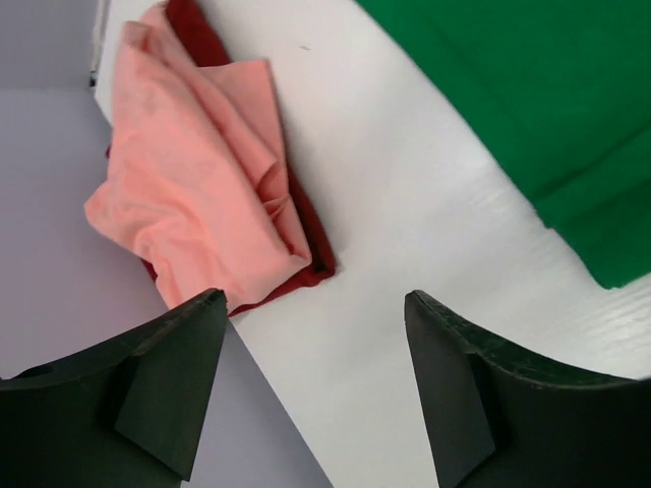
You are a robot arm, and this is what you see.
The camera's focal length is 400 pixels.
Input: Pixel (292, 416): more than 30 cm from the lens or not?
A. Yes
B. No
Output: A
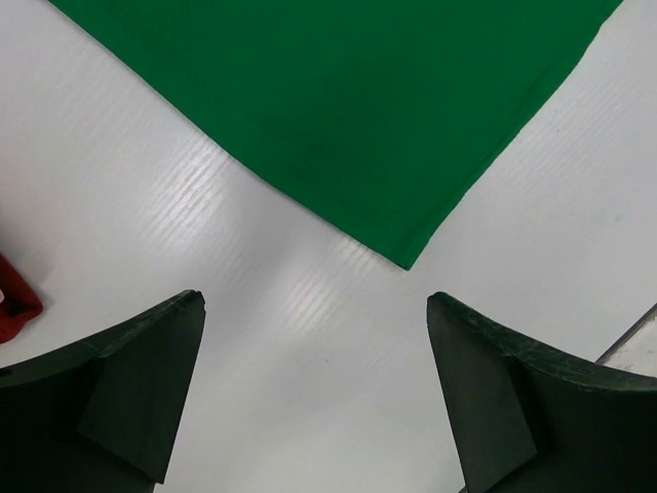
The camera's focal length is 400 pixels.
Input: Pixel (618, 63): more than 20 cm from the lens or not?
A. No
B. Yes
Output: B
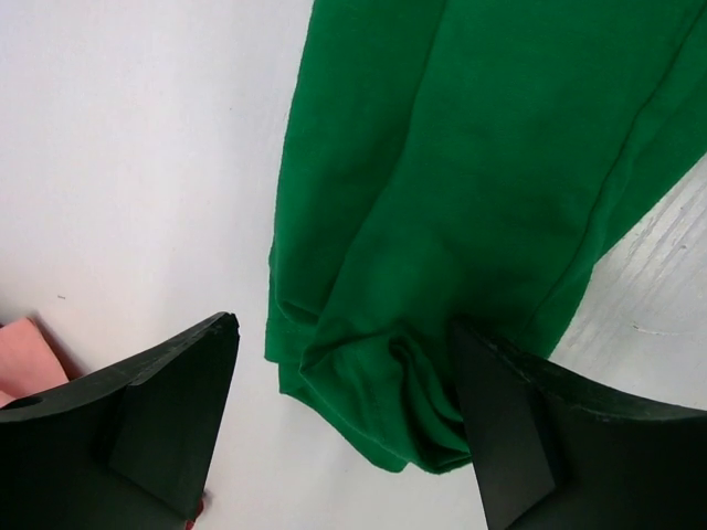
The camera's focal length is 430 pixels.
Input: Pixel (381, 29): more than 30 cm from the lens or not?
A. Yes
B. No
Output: B
